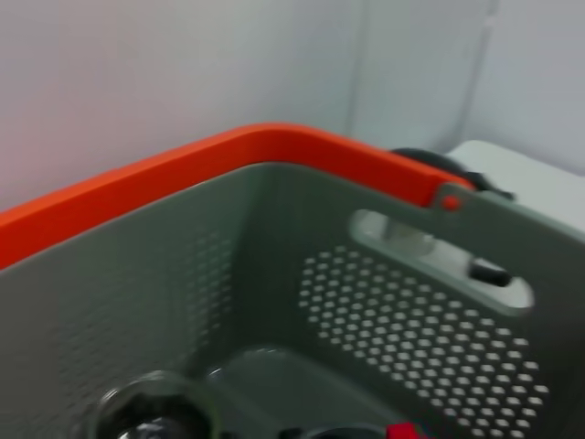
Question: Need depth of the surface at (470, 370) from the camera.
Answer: Roughly 349 millimetres.

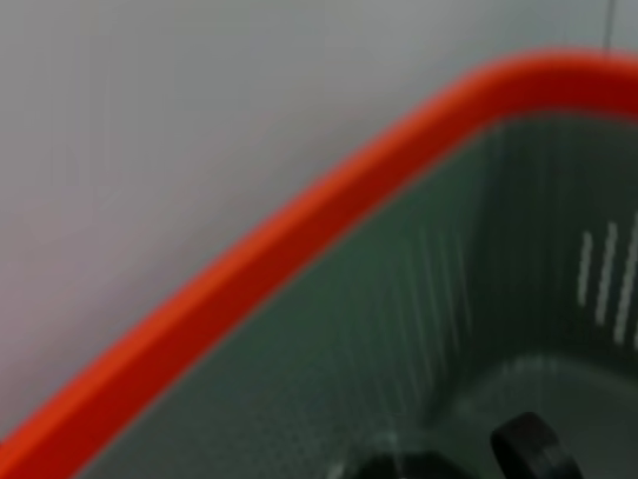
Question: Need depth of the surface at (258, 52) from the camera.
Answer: Roughly 269 millimetres.

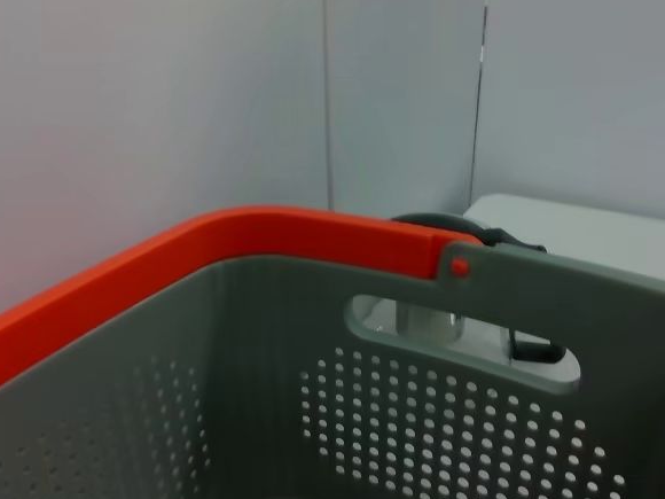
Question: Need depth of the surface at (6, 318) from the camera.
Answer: Roughly 266 millimetres.

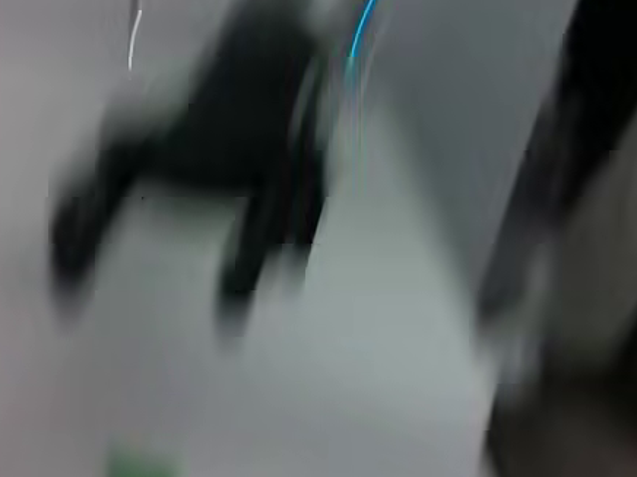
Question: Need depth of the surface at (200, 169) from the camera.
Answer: Roughly 334 millimetres.

